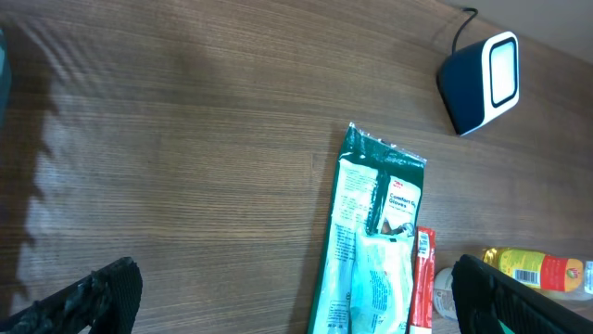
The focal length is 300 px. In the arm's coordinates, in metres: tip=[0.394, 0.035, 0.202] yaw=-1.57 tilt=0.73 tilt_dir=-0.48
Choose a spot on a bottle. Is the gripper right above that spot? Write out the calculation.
Bottle: pixel (559, 276)
Where the gripper would land: (210, 238)
Error right in the picture: about 0.401 m
Error up in the picture: about -0.045 m
Picture right, in the arm's axes = (cos(yaw), sin(yaw)) = (cos(-1.57), sin(-1.57)) = (0.001, -1.000)
Picture up, in the arm's axes = (-sin(yaw), cos(yaw)) = (1.000, 0.001)
Move = error right * picture right + error up * picture up = 0.401 * (0.001, -1.000) + (-0.045) * (1.000, 0.001) = (-0.045, -0.401) m
Target = tip + move = (0.394, 0.035) + (-0.045, -0.401) = (0.349, -0.366) m
Distance to move = sqrt((-0.045)^2 + (-0.401)^2) = 0.404 m
Lined up (within 0.02 m)? 0.404 >= 0.02, so no
